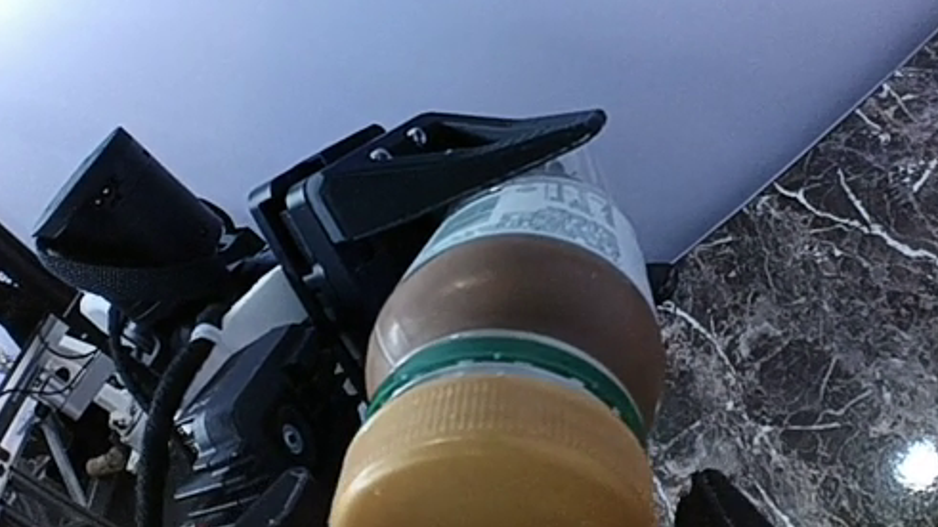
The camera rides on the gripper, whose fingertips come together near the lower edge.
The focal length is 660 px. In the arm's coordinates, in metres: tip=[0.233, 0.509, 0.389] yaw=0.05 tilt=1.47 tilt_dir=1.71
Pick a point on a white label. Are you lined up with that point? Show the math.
White label: pixel (572, 210)
Going straight down, the gripper lands at: (504, 505)
Gap right in the image ~ 0.023 m
Gap up in the image ~ 0.051 m
Image right, in the arm's axes = (cos(yaw), sin(yaw)) = (cos(0.05), sin(0.05)) = (0.999, 0.050)
Image up, in the arm's axes = (-sin(yaw), cos(yaw)) = (-0.050, 0.999)
Move = gap right * image right + gap up * image up = 0.023 * (0.999, 0.050) + 0.051 * (-0.050, 0.999) = (0.020, 0.052) m
Goal = tip + move = (0.233, 0.509) + (0.020, 0.052) = (0.253, 0.561) m
Length of the move = sqrt(0.020**2 + 0.052**2) = 0.056 m
Lined up (within 0.02 m)? 0.056 >= 0.02, so no
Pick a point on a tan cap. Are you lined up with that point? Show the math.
Tan cap: pixel (491, 505)
Going straight down, the gripper lands at: (504, 505)
Gap right in the image ~ 0.015 m
Gap up in the image ~ -0.014 m
Image right, in the arm's axes = (cos(yaw), sin(yaw)) = (cos(0.05), sin(0.05)) = (0.999, 0.050)
Image up, in the arm's axes = (-sin(yaw), cos(yaw)) = (-0.050, 0.999)
Move = gap right * image right + gap up * image up = 0.015 * (0.999, 0.050) + (-0.014) * (-0.050, 0.999) = (0.016, -0.013) m
Goal = tip + move = (0.233, 0.509) + (0.016, -0.013) = (0.249, 0.496) m
Length of the move = sqrt(0.016**2 + (-0.013)**2) = 0.021 m
Lined up (within 0.02 m)? 0.021 >= 0.02, so no
